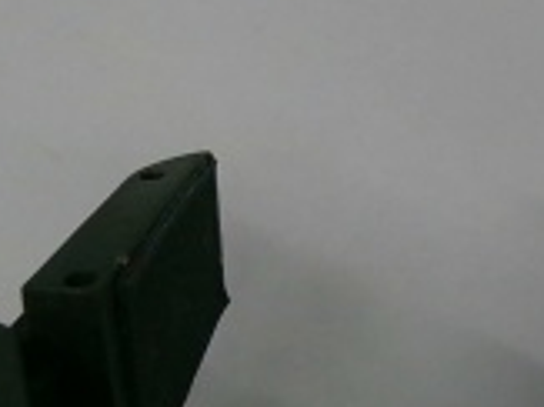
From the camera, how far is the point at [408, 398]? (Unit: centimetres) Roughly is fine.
Estimated at 14 cm.

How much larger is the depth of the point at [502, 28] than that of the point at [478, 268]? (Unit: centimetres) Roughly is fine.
My estimate is 3 cm.

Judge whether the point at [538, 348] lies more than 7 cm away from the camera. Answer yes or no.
Yes

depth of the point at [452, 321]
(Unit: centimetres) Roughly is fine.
15 cm from the camera.

